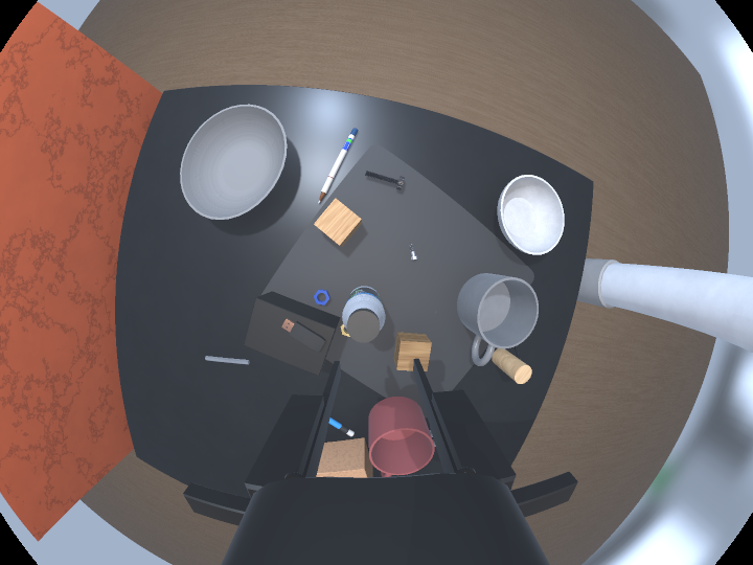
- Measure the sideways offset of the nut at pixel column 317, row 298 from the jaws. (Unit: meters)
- Left by 0.078 meters
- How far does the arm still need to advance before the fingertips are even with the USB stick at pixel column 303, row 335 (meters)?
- About 0.155 meters
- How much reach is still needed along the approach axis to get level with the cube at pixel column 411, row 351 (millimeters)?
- About 187 millimeters
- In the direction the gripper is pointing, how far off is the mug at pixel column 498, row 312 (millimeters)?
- About 228 millimeters
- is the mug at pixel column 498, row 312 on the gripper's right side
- Yes
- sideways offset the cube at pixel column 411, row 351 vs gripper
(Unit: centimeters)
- Right by 4.7 centimeters
